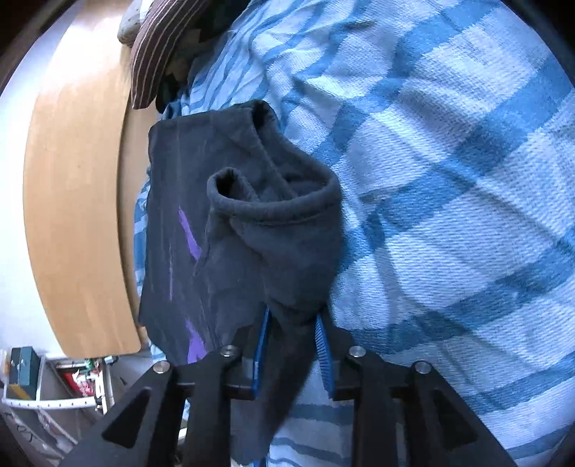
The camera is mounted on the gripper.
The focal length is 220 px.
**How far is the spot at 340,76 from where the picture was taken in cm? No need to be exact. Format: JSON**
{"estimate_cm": 7}

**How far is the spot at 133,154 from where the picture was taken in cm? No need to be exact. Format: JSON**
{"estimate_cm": 44}

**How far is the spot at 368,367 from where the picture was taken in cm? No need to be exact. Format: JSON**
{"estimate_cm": 7}

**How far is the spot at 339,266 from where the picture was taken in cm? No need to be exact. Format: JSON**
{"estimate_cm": 9}

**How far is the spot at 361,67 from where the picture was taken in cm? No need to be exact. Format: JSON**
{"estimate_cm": 6}

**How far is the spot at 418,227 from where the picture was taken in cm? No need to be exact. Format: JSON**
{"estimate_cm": 6}

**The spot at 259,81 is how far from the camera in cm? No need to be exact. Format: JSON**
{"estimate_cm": 12}

